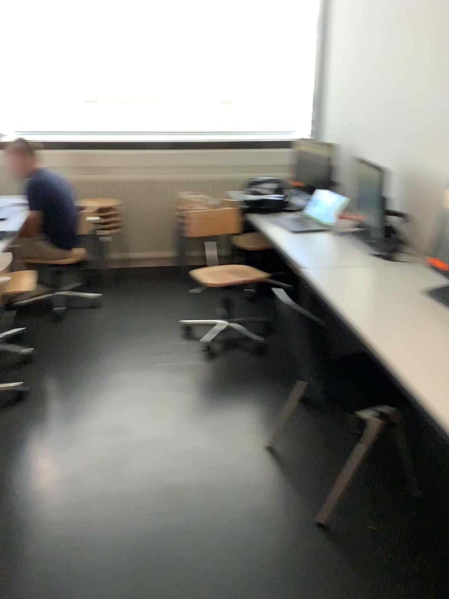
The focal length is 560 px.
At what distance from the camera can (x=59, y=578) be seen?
1925 millimetres

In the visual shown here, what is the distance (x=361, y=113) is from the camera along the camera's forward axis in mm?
4251

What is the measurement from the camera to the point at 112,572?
76.7 inches

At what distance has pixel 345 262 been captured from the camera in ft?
9.68

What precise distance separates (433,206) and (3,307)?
7.75ft

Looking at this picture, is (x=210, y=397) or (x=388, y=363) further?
(x=210, y=397)

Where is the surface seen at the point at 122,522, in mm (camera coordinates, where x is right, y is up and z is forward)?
(-387, -848, 2164)

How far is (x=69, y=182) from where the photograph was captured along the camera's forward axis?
178 inches

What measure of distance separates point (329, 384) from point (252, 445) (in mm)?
578

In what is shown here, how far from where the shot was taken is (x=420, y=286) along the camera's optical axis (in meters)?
2.57

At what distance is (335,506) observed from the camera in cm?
224

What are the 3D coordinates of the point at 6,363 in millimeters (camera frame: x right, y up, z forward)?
(-1036, -302, 2685)

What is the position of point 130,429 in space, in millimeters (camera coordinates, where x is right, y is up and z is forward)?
(-454, -629, 2746)

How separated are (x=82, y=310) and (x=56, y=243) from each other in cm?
51

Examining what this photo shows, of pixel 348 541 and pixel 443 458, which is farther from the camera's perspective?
pixel 443 458

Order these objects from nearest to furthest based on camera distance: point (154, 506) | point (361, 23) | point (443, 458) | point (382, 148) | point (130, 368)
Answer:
point (154, 506)
point (443, 458)
point (130, 368)
point (382, 148)
point (361, 23)

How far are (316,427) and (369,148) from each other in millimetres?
2252

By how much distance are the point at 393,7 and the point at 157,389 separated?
289 cm

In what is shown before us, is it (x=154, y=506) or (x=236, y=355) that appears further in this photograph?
(x=236, y=355)

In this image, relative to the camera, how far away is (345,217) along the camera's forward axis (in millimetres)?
3713

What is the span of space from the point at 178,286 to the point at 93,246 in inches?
29.9

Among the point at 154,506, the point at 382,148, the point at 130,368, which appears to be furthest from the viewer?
the point at 382,148

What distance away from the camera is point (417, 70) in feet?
11.0
